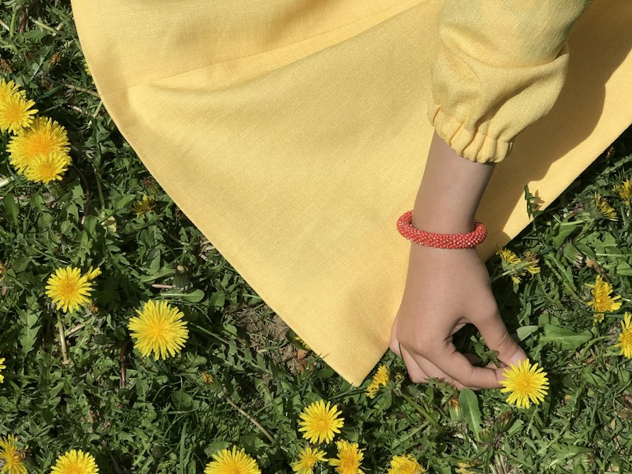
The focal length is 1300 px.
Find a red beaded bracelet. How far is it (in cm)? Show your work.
Position in the image: (439, 237)
Opposite edges: (397, 228), (483, 239)
Span in the image = √((483 - 397)² + (239 - 228)²) = 87 px
Physical span ≈ 6.6 cm
Distance from the camera = focal length · physical span / span in the image = 1300 · 6.6 / 87 = 98.6 cm
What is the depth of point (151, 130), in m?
1.05
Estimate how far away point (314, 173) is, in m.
1.05
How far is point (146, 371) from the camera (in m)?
1.11
